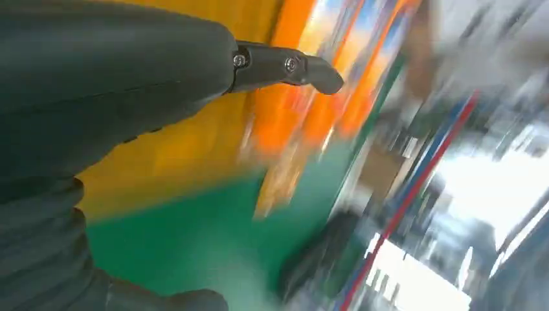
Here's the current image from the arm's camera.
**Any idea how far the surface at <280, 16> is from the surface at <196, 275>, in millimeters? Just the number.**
423

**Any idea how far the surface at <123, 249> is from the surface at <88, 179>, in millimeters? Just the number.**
112

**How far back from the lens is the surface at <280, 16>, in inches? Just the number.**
13.1

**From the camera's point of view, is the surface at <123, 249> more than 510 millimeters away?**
No.

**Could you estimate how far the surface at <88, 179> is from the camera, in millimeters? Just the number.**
249

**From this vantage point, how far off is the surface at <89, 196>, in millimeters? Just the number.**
257

